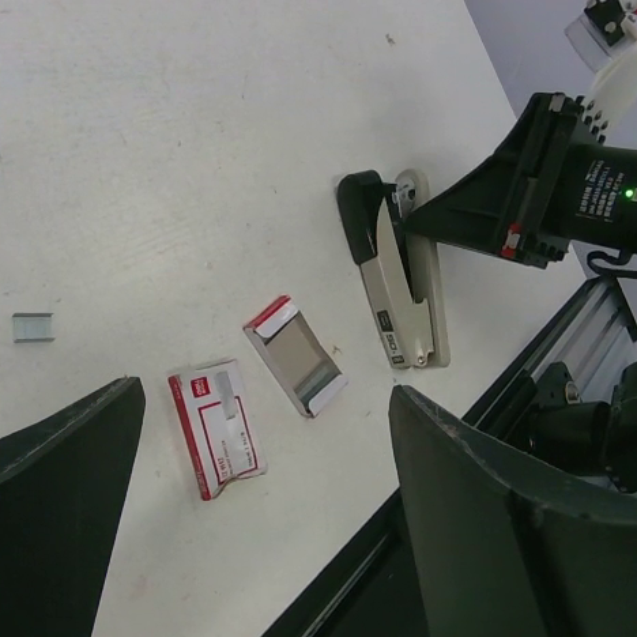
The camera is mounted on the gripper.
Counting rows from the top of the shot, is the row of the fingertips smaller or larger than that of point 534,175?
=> larger
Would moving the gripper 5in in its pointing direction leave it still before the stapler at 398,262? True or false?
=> true
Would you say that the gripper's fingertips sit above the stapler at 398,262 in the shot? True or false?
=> false
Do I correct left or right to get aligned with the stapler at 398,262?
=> right
